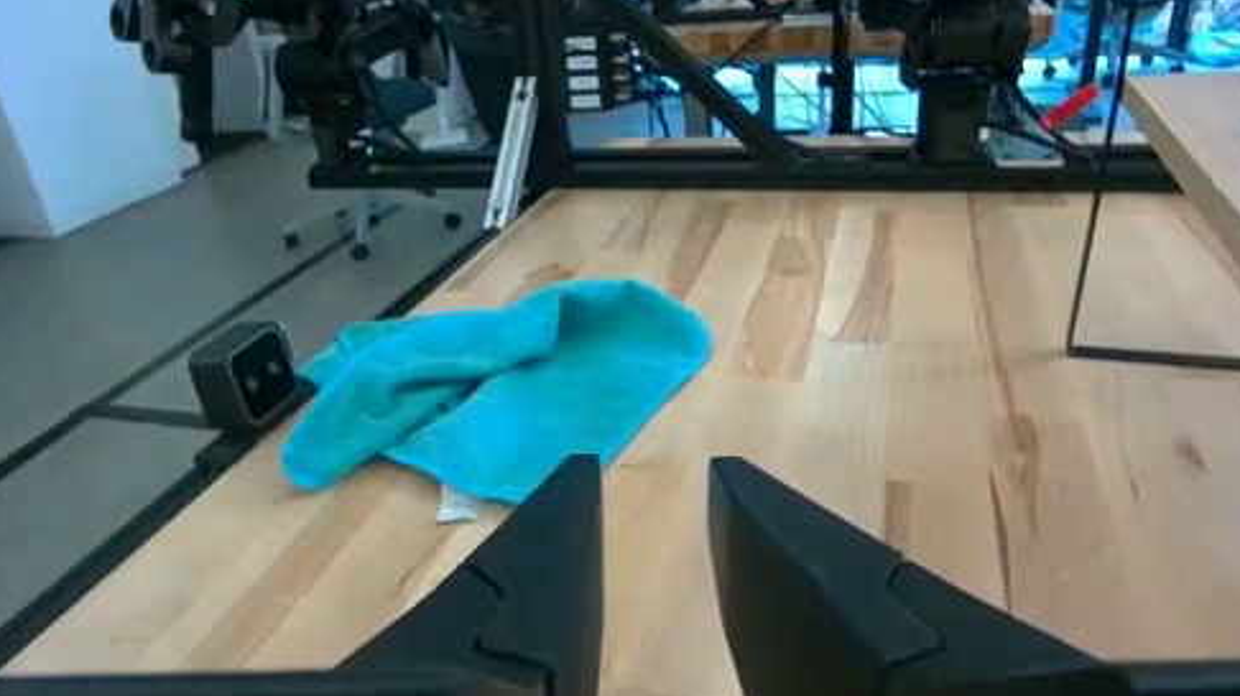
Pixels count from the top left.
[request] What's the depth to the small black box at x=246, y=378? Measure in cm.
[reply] About 43.5cm.
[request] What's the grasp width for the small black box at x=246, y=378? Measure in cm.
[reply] About 5.1cm.
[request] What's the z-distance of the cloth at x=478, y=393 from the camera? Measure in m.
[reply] About 0.439m.
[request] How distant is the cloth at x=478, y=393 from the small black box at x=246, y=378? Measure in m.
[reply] About 0.122m.
